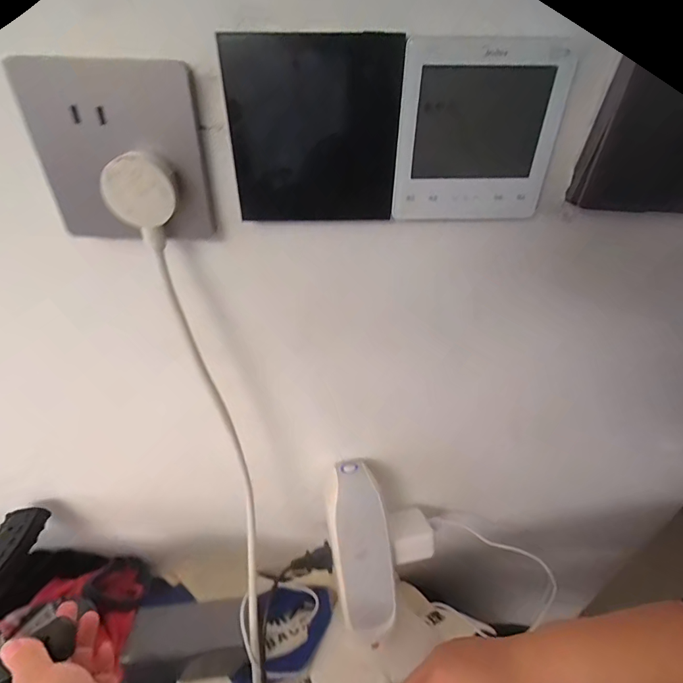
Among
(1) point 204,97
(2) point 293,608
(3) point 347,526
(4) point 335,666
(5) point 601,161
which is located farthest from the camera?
(2) point 293,608

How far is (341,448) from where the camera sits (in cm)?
39.5

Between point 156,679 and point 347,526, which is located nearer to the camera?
point 347,526

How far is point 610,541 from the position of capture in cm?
53.0

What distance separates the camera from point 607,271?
0.954ft

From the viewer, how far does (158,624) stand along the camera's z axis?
1.324 ft

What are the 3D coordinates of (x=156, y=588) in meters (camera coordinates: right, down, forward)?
(-0.234, 0.313, 0.507)

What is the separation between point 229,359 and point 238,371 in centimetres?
1.4

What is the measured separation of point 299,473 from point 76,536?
1.004ft

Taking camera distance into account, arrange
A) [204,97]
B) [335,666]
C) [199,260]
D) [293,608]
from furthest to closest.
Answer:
[293,608], [335,666], [199,260], [204,97]

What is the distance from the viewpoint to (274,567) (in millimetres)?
539

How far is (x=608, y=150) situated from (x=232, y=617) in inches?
19.13

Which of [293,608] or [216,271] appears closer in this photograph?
[216,271]

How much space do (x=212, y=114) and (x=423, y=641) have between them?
0.506 metres

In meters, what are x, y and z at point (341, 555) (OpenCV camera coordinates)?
(0.000, 0.197, 0.368)

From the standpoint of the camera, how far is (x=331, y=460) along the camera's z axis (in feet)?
1.305

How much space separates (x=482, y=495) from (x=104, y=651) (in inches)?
15.79

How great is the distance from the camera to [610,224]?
0.252 meters

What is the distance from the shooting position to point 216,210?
0.241m

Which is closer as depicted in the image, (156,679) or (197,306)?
(197,306)

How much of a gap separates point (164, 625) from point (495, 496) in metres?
0.379

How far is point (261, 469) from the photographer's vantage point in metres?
0.394

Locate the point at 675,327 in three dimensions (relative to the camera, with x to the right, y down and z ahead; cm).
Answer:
(28.3, -1.2, 33.9)
